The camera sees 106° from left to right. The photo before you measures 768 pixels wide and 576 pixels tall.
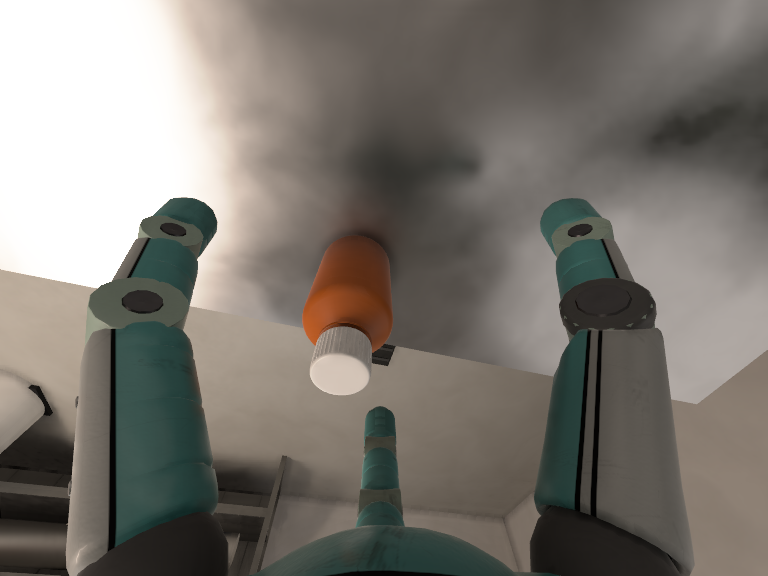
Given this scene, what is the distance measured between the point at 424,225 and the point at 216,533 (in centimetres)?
16.3

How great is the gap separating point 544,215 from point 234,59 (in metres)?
0.156

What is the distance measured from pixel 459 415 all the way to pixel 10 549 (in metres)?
2.410

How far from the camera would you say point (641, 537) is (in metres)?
0.039

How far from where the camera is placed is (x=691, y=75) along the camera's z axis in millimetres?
141

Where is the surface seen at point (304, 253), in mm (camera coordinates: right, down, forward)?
(-52, -22, 188)

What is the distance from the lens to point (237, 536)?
1736mm

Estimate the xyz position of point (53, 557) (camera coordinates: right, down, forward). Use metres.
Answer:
(-1.682, 1.372, 1.473)

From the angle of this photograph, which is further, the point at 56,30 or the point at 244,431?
the point at 244,431

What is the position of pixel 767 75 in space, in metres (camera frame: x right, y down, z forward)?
(0.188, -0.104, 0.142)

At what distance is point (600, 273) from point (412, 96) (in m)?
0.123

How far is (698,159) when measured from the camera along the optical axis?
16.2 centimetres

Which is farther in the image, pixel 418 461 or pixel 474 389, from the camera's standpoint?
pixel 418 461

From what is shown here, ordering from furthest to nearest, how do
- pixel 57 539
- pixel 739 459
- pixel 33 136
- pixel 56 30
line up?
pixel 57 539
pixel 739 459
pixel 33 136
pixel 56 30

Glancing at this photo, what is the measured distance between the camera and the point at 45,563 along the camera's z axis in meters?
1.467

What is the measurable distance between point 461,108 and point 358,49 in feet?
0.185

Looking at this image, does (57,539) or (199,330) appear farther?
(57,539)

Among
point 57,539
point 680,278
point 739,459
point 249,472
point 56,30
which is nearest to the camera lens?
point 56,30

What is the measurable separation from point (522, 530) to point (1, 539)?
320.8 cm

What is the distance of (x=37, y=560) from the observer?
146.0 cm

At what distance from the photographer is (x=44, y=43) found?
132 mm

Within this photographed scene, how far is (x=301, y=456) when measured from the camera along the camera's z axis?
1.965 meters

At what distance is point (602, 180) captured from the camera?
16.7 cm
